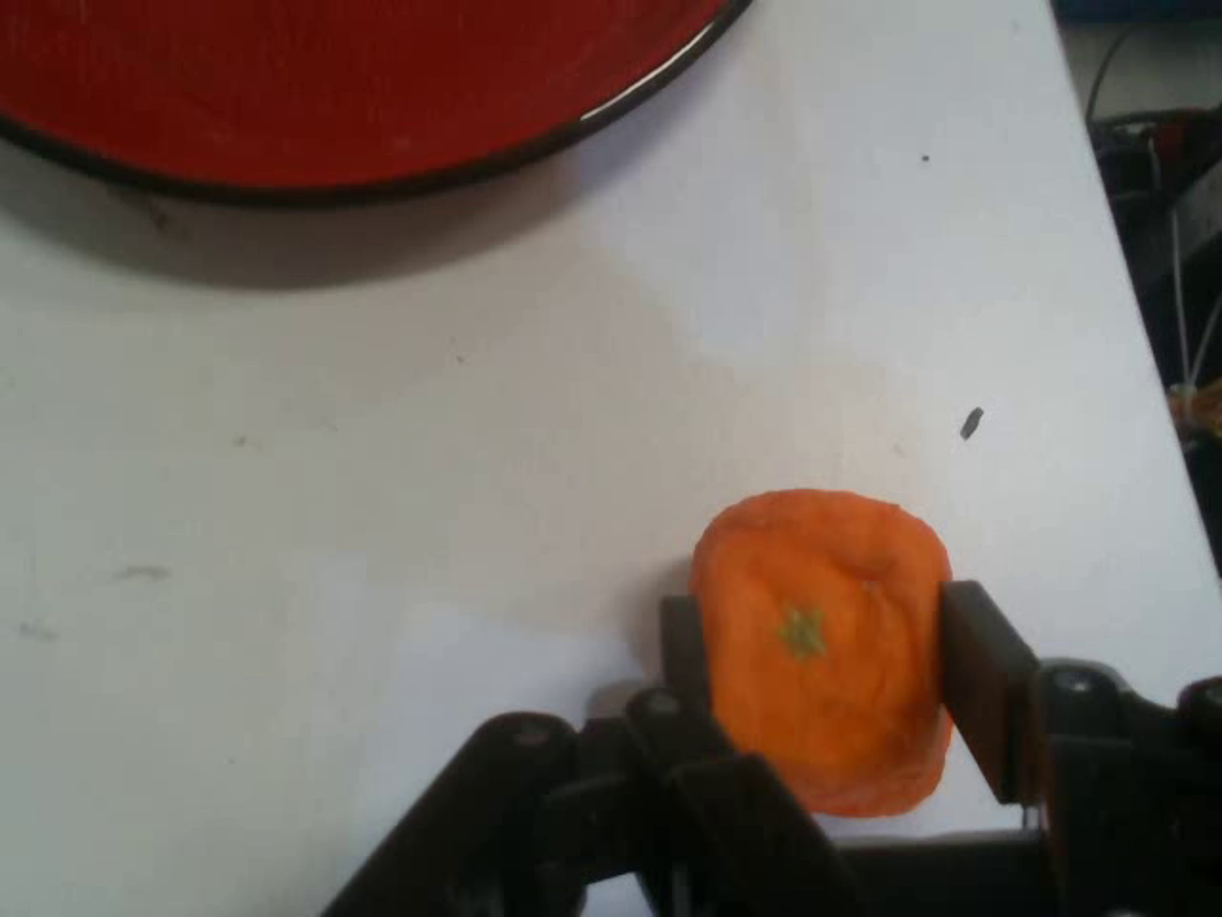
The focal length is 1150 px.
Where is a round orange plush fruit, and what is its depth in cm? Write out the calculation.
Pixel: (812, 581)
Edge pixels: (821, 491), (821, 810)
Size in pixels = 810 − 491 = 319 px
Real size ≈ 5.2 cm
Depth = focal length × real size / size in pixels = 1150 × 5.2 / 319 = 18.7 cm
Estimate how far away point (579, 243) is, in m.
0.273
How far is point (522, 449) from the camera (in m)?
0.262
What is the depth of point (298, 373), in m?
0.264
